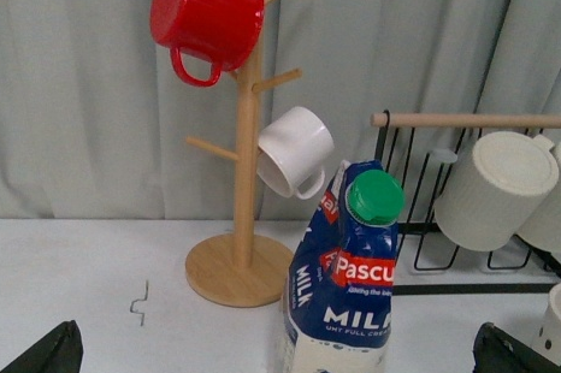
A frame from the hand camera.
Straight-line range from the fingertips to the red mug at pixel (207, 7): 31.1 centimetres.
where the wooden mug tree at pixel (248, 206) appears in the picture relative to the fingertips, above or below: Above.
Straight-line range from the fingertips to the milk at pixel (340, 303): 18.8 centimetres.
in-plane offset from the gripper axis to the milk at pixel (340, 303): 5.8 centimetres right and 11.0 centimetres down.
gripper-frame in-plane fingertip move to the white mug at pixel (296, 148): 6.1 centimetres right and 9.9 centimetres down.
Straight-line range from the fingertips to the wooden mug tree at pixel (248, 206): 38.5 centimetres.
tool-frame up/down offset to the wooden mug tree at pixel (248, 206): 15.7 centimetres down.
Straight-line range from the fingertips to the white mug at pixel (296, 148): 37.9 centimetres.
